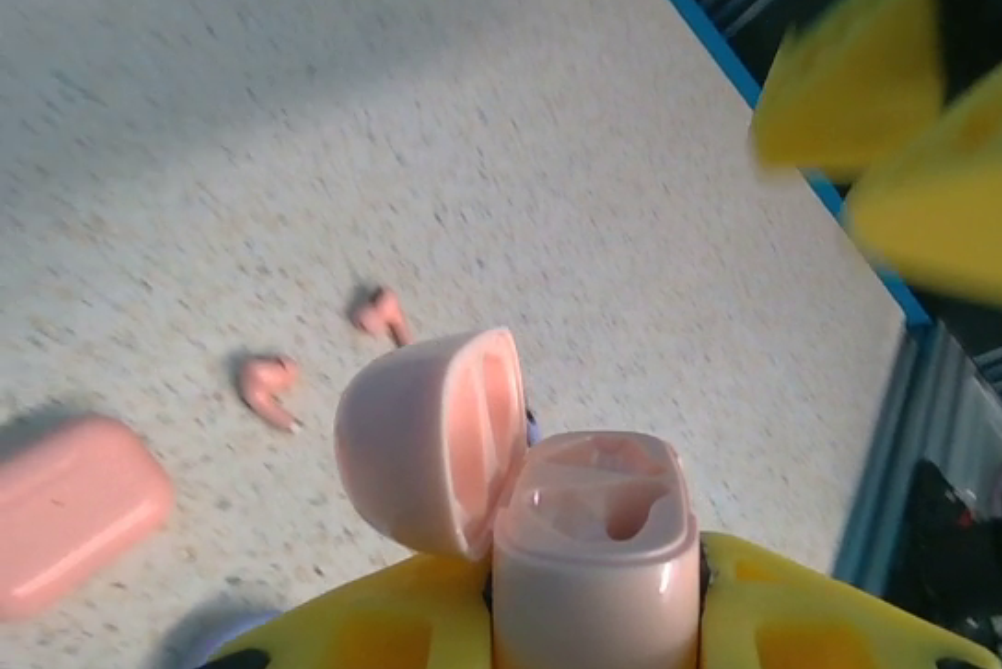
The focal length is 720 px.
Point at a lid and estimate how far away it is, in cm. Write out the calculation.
Location: (433, 435)
Endpoints: (421, 344), (444, 553)
Size in the image = √((444 − 421)² + (553 − 344)²) = 210 px
True size ≈ 2.1 cm
Depth = focal length × true size ÷ size in the image = 720 × 2.1 ÷ 210 = 7.2 cm
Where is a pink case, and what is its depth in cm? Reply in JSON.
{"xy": [590, 612], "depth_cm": 6.1}
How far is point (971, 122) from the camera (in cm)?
13.6
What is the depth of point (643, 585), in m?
0.062
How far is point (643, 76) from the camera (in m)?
0.565
